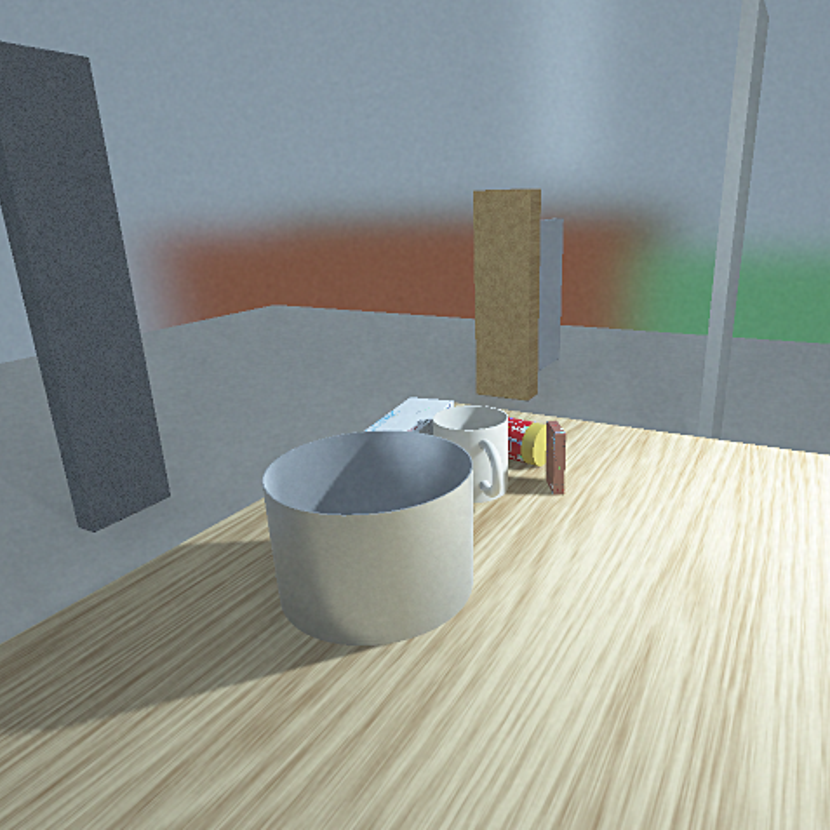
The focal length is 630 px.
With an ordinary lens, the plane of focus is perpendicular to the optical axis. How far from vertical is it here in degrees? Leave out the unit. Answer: 19
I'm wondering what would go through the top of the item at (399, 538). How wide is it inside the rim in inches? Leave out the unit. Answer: 5.8
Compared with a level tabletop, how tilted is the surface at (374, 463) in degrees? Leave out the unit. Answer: 89
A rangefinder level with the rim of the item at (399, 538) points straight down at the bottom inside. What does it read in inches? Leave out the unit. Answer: 3.8
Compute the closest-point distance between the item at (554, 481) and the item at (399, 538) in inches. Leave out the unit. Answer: 5.4
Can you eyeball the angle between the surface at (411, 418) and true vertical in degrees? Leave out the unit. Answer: 90
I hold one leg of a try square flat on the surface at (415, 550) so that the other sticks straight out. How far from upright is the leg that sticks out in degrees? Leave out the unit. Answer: 89
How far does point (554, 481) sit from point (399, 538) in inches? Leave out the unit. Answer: 10.2
